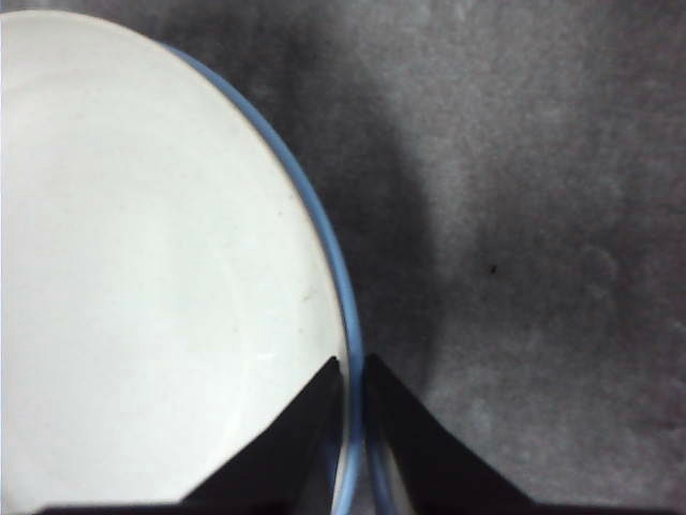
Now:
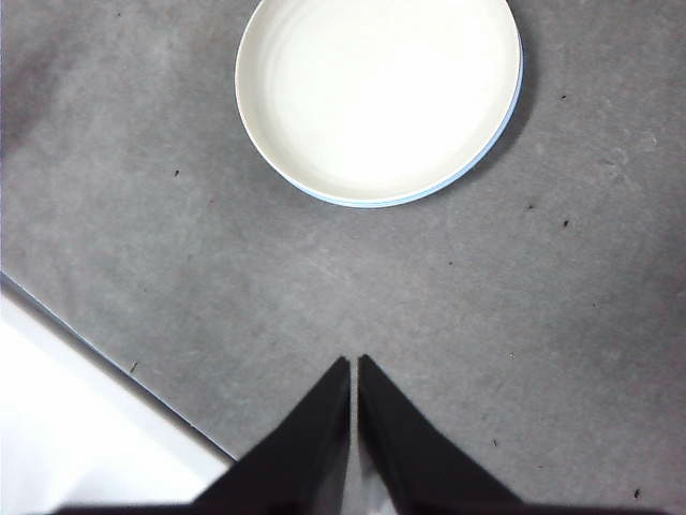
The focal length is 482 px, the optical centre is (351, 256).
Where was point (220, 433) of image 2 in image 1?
out of view
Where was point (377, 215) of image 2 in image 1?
out of view
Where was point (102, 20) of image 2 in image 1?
out of view
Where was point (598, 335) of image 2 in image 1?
out of view
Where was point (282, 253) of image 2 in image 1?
out of view
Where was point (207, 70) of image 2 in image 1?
out of view
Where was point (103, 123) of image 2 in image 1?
out of view
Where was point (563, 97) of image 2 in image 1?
[489, 271]
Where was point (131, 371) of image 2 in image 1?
out of view
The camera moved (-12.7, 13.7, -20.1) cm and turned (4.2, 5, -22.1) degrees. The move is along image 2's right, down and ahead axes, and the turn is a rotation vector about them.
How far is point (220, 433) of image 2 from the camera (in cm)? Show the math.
Same point in image 1: out of view, so can't triangulate
Estimated depth ~ 34.4 cm
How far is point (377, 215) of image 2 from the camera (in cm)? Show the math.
Same point in image 1: out of view, so can't triangulate
Estimated depth ~ 35.2 cm
